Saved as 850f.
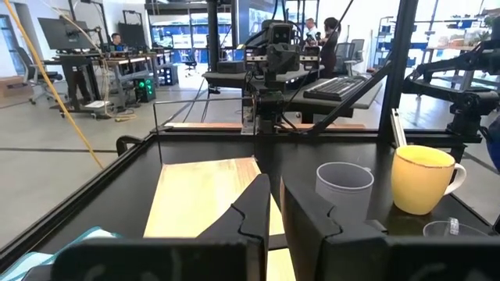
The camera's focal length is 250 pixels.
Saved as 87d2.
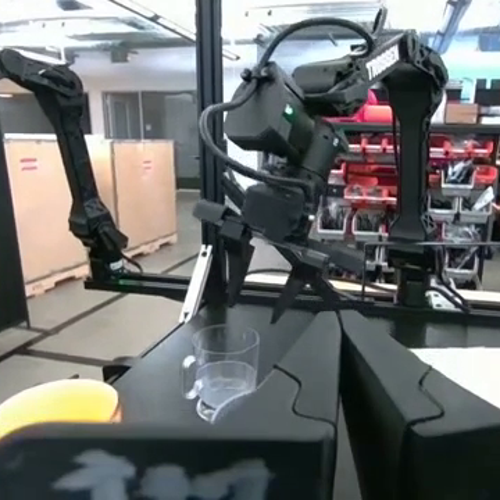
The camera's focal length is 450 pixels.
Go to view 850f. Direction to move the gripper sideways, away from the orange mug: left.
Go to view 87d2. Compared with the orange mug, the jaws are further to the right in the image.
